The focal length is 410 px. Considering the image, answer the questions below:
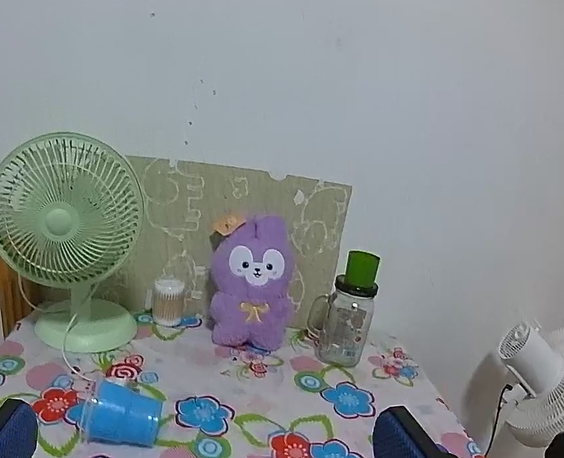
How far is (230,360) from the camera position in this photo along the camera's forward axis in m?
0.608

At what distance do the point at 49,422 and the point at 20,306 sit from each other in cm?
34.2

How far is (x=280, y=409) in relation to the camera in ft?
1.657

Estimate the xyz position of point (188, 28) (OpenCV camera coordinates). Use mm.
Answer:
(-142, -352, 628)

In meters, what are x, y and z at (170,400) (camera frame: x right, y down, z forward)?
(-0.139, 0.221, 0.475)

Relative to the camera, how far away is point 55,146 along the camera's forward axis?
17.35 inches

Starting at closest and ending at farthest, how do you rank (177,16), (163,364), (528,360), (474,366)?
(163,364) < (177,16) < (528,360) < (474,366)

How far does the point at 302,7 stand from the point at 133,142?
1.274ft

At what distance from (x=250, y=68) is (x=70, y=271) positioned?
444 millimetres

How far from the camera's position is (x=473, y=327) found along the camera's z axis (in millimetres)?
865

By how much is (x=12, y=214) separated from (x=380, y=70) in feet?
2.147

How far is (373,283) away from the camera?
0.641m

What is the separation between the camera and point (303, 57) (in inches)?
26.65

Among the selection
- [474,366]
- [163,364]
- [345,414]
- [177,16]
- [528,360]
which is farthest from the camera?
[474,366]

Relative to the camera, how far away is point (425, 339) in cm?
84.5

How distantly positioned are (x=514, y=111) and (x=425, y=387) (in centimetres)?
61.6

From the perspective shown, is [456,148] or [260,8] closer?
[260,8]

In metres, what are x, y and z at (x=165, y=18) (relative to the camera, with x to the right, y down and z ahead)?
(-0.181, -0.373, 0.616)

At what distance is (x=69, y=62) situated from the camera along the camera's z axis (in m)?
0.596

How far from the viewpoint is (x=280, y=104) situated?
68.9cm

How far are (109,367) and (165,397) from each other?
0.106m

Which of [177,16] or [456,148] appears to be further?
[456,148]

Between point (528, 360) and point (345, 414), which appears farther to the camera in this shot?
point (528, 360)
